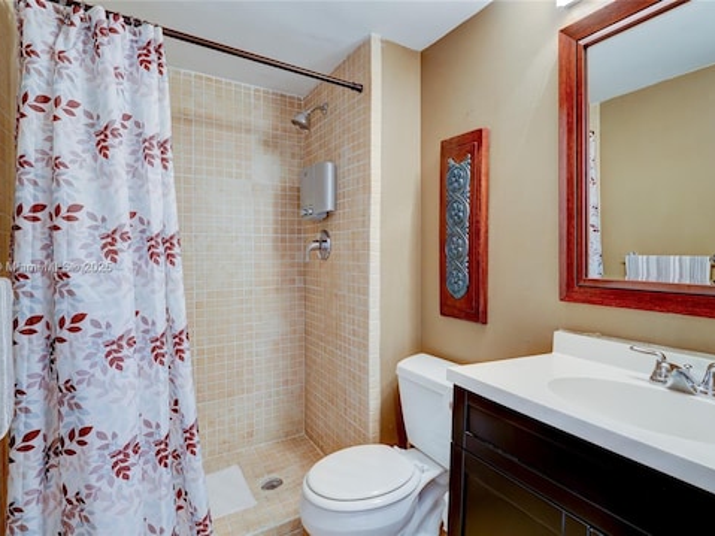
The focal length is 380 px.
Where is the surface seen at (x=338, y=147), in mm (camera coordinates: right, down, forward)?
(-93, -662, 2079)

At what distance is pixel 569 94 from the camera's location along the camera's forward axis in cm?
122

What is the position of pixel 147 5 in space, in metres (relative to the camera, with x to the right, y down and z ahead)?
(-0.86, -1.09, 1.67)

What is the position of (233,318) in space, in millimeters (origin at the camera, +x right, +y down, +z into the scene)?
(-729, 307, 2365)

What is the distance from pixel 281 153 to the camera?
247cm

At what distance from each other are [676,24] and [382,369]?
1671 mm

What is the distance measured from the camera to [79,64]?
137 cm

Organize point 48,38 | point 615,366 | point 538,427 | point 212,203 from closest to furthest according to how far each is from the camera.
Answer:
point 538,427, point 615,366, point 48,38, point 212,203

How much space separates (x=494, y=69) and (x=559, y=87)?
1.14 ft

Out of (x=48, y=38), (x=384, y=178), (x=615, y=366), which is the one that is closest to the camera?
(x=615, y=366)

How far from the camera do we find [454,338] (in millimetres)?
1741

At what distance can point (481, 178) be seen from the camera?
5.09 ft

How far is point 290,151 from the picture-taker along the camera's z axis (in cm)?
249

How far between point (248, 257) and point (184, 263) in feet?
1.14

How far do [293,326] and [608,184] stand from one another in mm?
1946

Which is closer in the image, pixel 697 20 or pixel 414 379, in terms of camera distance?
pixel 697 20

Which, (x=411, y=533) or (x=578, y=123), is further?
(x=411, y=533)

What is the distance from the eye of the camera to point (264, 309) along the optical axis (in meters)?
2.43

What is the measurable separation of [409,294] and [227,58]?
1558 mm

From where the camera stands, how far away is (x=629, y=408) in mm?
954

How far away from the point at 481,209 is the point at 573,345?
66cm

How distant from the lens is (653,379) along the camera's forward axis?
95 cm
